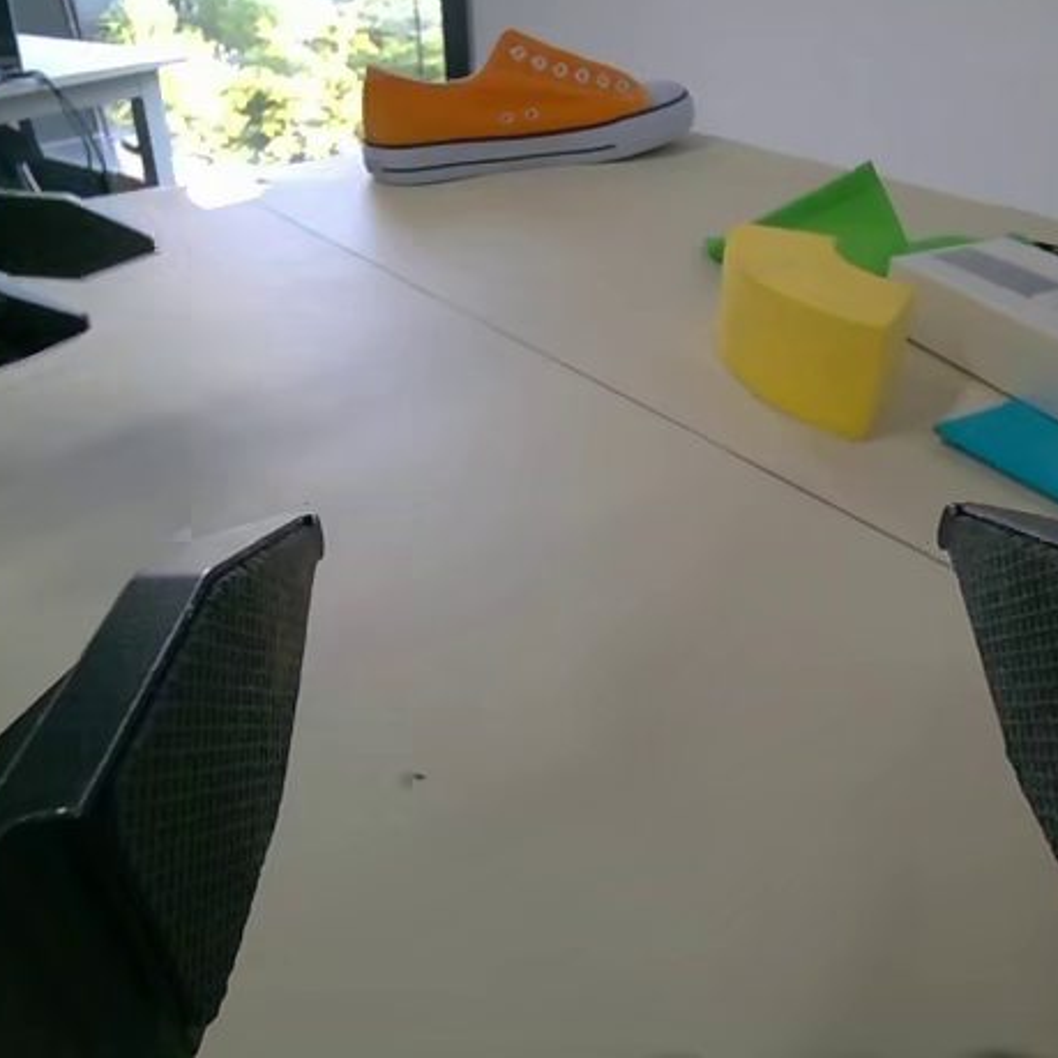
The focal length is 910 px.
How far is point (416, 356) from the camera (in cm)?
44.0
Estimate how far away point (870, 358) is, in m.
0.348
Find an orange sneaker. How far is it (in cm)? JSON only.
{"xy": [542, 107], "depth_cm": 70.9}
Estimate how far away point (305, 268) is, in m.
0.555
